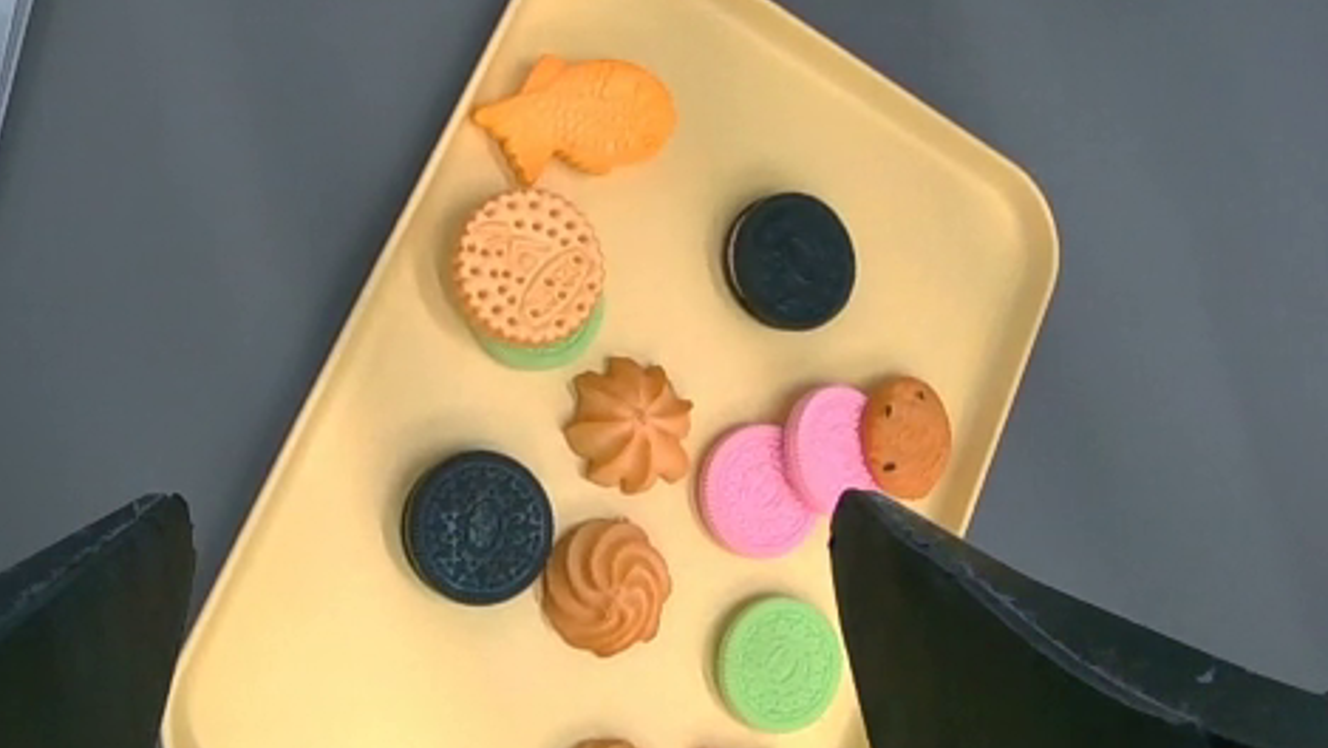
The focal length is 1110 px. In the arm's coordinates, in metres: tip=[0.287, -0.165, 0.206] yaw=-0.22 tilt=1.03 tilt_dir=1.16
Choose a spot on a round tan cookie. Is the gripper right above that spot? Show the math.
Round tan cookie: at (904, 432)
Where the gripper would land: (326, 525)
Gap right in the image ≈ 0.190 m
Gap up in the image ≈ 0.031 m
Image right, in the arm's axes = (cos(yaw), sin(yaw)) = (cos(-0.22), sin(-0.22)) = (0.976, -0.218)
Image up, in the arm's axes = (-sin(yaw), cos(yaw)) = (0.218, 0.976)
Move = gap right × image right + gap up × image up = 0.190 × (0.976, -0.218) + 0.031 × (0.218, 0.976) = (0.192, -0.011) m
New position = tip + move = (0.287, -0.165) + (0.192, -0.011) = (0.479, -0.176) m
Distance to move = √(0.192² + (-0.011)²) = 0.192 m
Lined up (within 0.02 m)? 0.192 ≥ 0.02, so no
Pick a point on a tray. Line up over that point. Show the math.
Tray: at (369, 729)
Where the gripper would land: (326, 525)
Gap right in the image ≈ 0.013 m
Gap up in the image ≈ -0.059 m
Image right, in the arm's axes = (cos(yaw), sin(yaw)) = (cos(-0.22), sin(-0.22)) = (0.976, -0.218)
Image up, in the arm's axes = (-sin(yaw), cos(yaw)) = (0.218, 0.976)
Move = gap right × image right + gap up × image up = 0.013 × (0.976, -0.218) + (-0.059) × (0.218, 0.976) = (0.000, -0.060) m
New position = tip + move = (0.287, -0.165) + (0.000, -0.060) = (0.287, -0.225) m
Distance to move = √(0.000² + (-0.060)²) = 0.060 m
Lined up before the move (within 0.02 m)? 0.060 ≥ 0.02, so no
